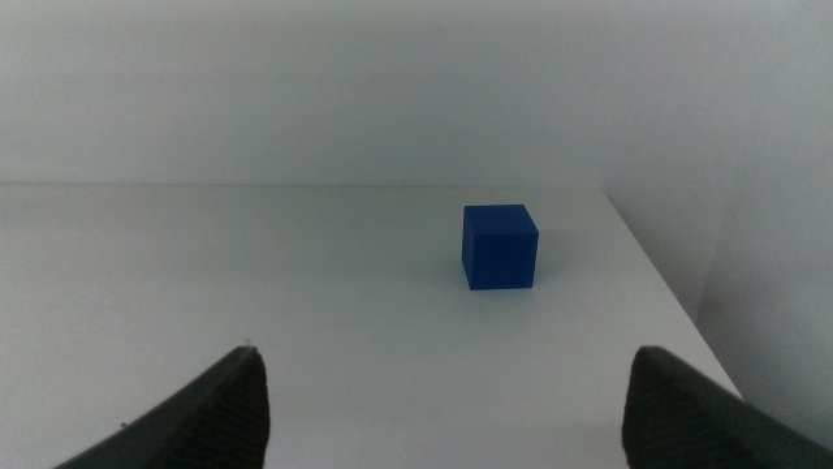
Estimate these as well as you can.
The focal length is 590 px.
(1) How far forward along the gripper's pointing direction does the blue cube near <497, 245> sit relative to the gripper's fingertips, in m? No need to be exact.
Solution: 0.32 m from the fingertips.
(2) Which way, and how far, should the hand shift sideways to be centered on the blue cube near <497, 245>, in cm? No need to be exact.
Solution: That's 5 cm to the right.
